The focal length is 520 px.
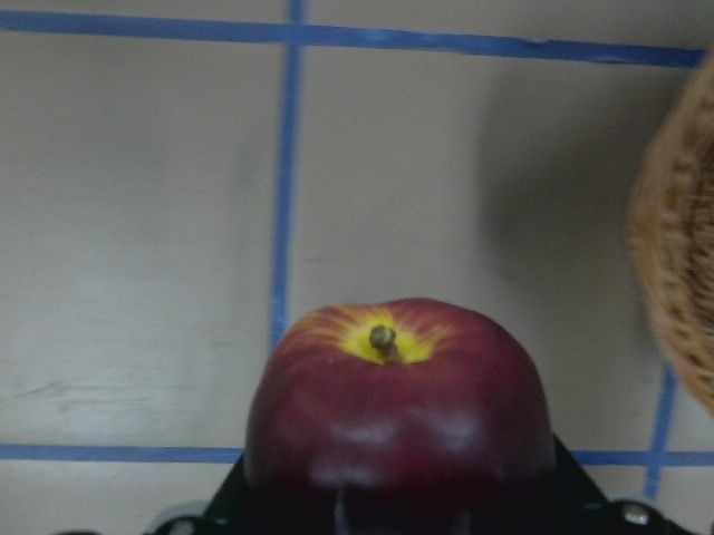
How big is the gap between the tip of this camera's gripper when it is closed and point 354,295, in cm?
13.9

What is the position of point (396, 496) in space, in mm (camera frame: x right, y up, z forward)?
(8, -50, 114)

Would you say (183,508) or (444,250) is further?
(183,508)

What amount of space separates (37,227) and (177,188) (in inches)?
3.09

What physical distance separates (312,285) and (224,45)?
0.438 ft

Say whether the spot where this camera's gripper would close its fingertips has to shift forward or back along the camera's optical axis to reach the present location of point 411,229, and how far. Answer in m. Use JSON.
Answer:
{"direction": "forward", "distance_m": 0.127}

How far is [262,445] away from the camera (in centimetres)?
12.9

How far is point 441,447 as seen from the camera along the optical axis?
0.381 ft

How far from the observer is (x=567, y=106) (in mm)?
279

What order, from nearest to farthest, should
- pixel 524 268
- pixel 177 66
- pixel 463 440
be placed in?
pixel 463 440 < pixel 177 66 < pixel 524 268

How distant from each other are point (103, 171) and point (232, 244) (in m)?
0.077

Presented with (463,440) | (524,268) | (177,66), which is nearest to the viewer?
(463,440)

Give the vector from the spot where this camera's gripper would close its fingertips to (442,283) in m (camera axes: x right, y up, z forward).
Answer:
(0.035, 0.049, 0.133)

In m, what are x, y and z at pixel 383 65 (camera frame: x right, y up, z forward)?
(0.012, 0.106, 0.270)

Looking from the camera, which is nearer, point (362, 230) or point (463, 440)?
point (463, 440)

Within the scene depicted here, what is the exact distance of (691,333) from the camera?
0.742 ft

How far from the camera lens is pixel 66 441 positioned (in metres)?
0.300

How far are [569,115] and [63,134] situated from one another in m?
0.268

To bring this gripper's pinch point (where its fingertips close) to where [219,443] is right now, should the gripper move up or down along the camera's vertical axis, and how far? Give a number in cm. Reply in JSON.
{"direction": "down", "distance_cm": 4.5}

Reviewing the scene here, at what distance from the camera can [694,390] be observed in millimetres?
237

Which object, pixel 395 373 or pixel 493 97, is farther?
pixel 493 97

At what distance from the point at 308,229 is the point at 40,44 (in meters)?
0.163

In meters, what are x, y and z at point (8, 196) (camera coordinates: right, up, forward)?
(-0.186, 0.038, 0.273)

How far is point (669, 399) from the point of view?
0.313m

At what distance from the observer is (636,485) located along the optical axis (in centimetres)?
32.3

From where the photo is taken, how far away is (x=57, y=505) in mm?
307

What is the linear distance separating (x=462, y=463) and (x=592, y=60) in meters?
0.243
